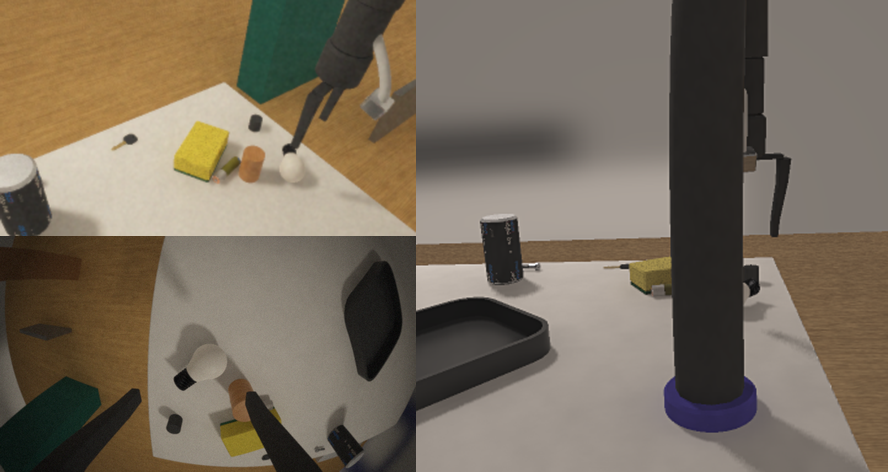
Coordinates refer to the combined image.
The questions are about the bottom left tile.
- How far do the fingertips need to slide left or right to match up with the key at 265,457 (mm)?
- 158 millimetres right
- Find the gripper-frame vertical offset from the pointing axis to the tray at 371,319. Give it in mm.
- 91 millimetres up
- How far must I push the gripper forward so the fingertips line up with the bulb at 202,366 (mm)?
- 63 millimetres
- The can at 345,446: left or right of the hand?
- right
- How far in front of the end effector tip, along its axis, is the tray at 371,319 (mm)?
- 104 millimetres
- Where does the bulb at 202,366 lie vertically with respect to the gripper's line of approach, according to the wrist camera (mm)?
- 6 millimetres up
